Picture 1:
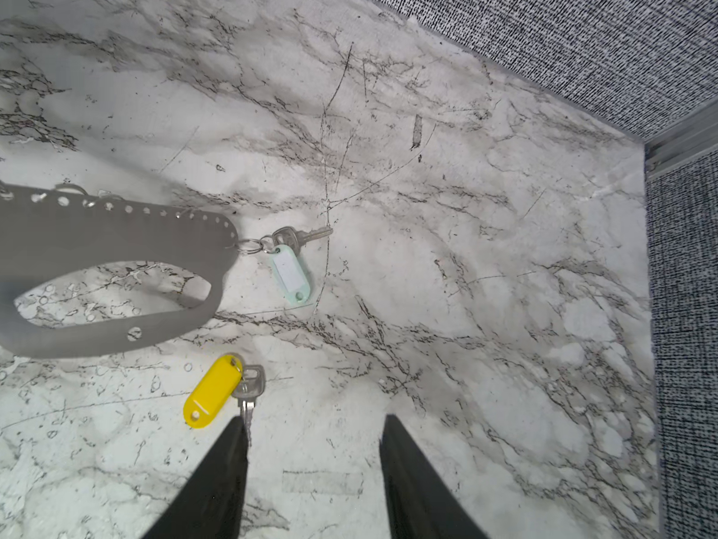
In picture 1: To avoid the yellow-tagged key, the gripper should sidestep right.
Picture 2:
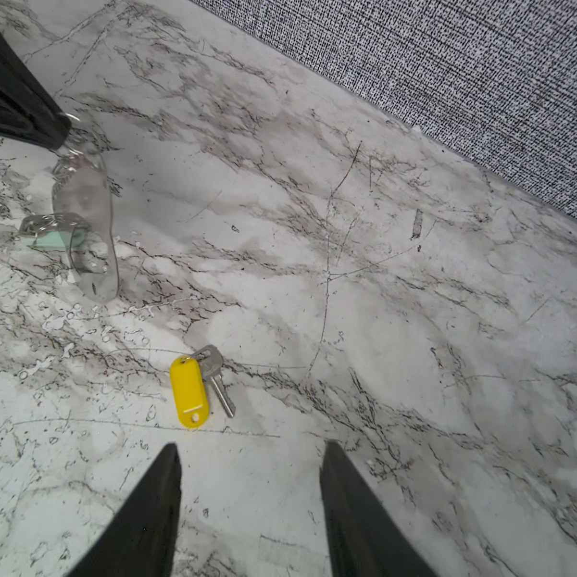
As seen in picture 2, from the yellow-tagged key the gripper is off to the right.
